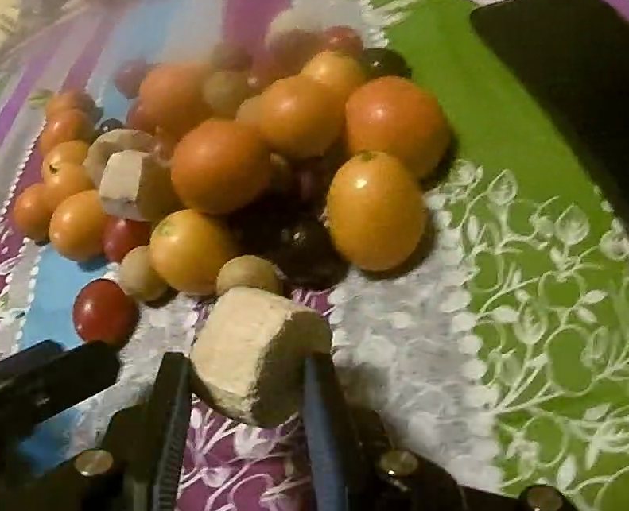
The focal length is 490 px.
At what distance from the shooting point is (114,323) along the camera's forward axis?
0.20m

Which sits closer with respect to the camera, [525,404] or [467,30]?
[525,404]

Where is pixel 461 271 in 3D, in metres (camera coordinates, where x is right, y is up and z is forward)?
(0.052, -0.005, 0.166)

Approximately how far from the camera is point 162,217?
21.2cm

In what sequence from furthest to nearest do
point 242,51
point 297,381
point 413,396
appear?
point 242,51 → point 413,396 → point 297,381

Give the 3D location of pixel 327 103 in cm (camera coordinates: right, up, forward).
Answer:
(0.6, 5.7, 17.9)

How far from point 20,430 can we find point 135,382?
2.79 inches

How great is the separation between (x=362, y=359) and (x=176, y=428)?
82mm

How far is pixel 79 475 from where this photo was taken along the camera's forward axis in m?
0.07

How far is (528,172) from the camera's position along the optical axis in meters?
0.17

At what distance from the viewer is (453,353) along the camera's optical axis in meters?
0.15

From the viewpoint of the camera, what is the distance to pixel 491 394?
5.42 inches

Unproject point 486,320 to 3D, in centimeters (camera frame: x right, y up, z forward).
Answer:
(5.6, -2.1, 15.2)

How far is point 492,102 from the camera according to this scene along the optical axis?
0.20 meters

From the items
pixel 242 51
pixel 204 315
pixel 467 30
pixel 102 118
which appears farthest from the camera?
pixel 102 118

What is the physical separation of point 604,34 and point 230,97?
188 mm

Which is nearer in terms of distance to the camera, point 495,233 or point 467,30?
point 495,233

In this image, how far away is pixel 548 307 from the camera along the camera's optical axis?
5.70 inches

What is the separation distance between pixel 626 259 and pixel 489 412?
0.230 feet

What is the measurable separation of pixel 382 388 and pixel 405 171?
72 mm

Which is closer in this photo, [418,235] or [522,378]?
[522,378]

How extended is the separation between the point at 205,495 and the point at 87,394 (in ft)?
0.18

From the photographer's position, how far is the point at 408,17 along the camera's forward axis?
0.822 feet
